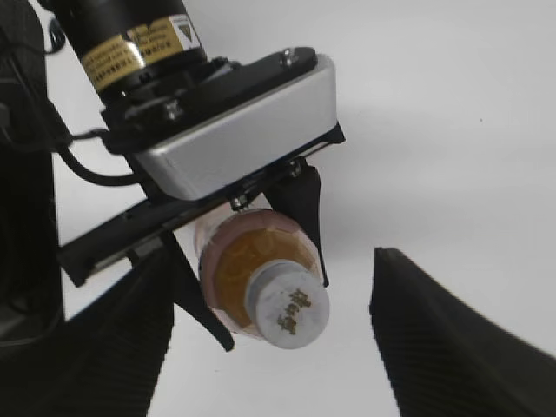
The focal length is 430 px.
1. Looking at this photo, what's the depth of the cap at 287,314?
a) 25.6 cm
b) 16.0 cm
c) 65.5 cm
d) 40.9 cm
b
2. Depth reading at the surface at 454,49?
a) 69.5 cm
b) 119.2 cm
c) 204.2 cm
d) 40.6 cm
d
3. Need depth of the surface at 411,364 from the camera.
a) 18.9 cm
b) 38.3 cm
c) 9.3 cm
c
